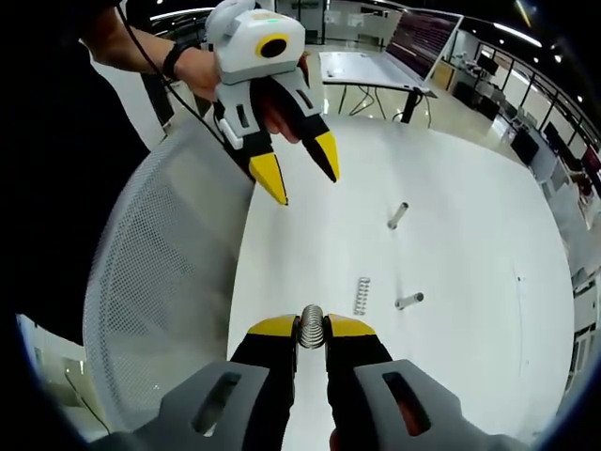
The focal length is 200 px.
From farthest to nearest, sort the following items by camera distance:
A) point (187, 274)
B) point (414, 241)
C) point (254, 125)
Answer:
point (414, 241) > point (187, 274) > point (254, 125)

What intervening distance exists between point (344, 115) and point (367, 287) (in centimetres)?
46.2

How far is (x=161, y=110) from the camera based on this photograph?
1614 mm

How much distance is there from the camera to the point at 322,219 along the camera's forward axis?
31.5 centimetres

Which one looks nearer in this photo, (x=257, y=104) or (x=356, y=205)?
(x=257, y=104)

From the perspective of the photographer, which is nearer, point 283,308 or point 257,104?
point 257,104

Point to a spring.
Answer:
(312, 317)

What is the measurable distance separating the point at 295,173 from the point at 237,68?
25.4cm

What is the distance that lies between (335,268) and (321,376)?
5.98 inches

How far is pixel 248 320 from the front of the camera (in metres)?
0.239

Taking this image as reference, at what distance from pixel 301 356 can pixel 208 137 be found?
1.126 feet

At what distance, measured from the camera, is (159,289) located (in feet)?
0.658

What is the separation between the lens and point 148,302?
18.1 cm

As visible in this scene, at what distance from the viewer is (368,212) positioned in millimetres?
321

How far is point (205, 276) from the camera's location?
273 mm

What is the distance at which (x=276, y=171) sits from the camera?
0.527ft

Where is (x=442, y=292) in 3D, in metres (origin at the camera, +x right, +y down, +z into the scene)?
(0.212, 0.099, 0.250)

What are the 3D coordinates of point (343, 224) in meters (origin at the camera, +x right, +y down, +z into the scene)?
(0.056, -0.009, 0.311)
